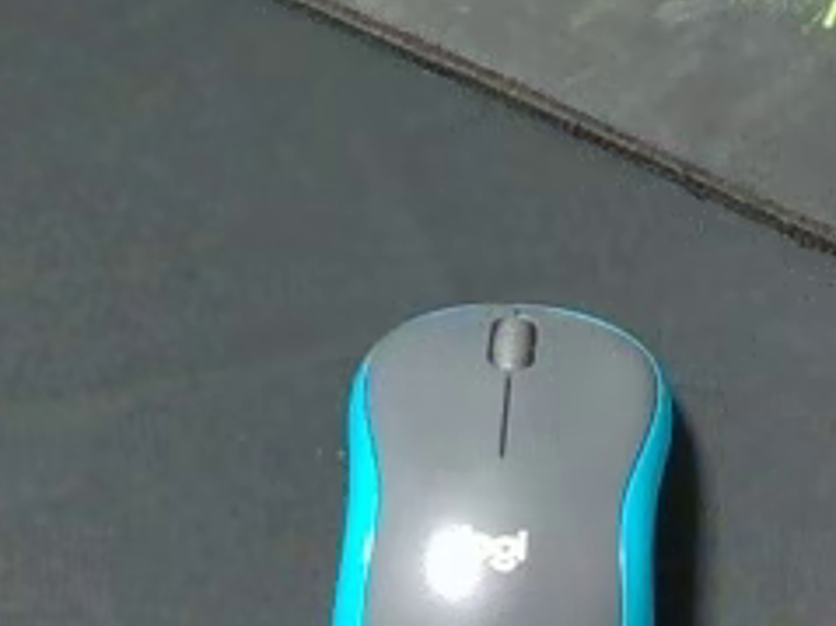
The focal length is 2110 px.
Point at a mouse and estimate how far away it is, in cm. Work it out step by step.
Location: (505, 424)
Edge pixels: (345, 536), (652, 560)
Size in pixels = sqrt((652 - 345)^2 + (560 - 536)^2) = 308 px
Physical size: about 5.0 cm
Distance = focal length * physical size / size in pixels = 2110 * 5.0 / 308 = 34.3 cm
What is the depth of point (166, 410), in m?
0.395
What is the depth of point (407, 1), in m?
0.449
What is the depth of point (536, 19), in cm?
44.6
